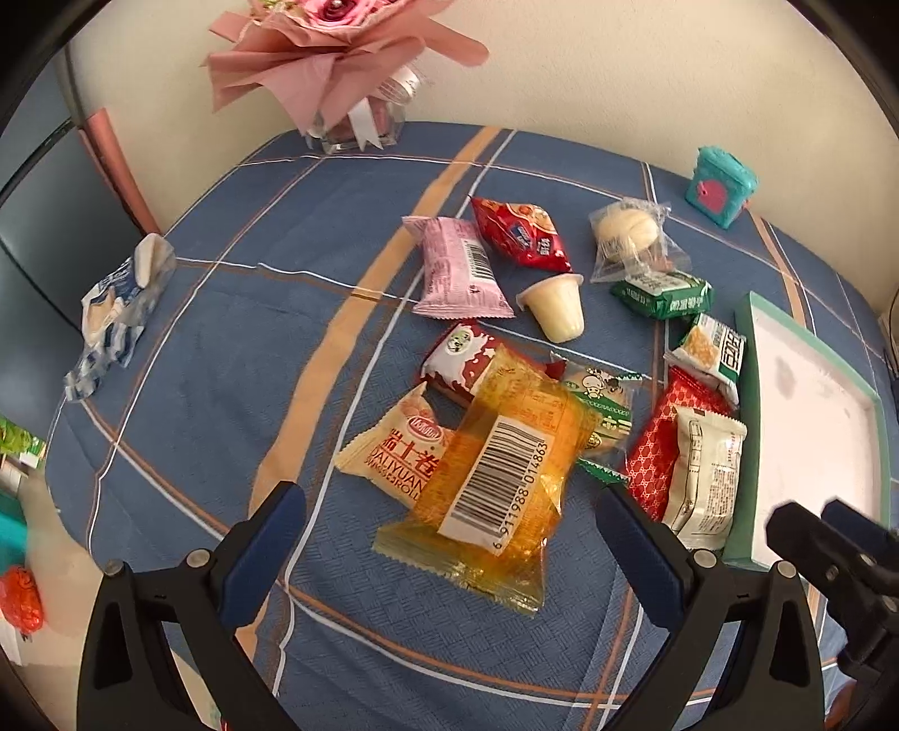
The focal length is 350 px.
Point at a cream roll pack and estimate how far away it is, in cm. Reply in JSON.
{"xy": [393, 450], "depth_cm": 16.3}
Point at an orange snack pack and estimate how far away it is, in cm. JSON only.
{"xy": [494, 472], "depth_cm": 12.2}
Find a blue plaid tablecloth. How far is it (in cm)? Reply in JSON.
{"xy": [236, 315], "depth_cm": 25.6}
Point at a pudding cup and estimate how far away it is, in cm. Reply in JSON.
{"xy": [553, 306], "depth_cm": 21.0}
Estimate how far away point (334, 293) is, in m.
0.26
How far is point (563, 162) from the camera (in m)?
0.35
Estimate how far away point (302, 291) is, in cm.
26.1
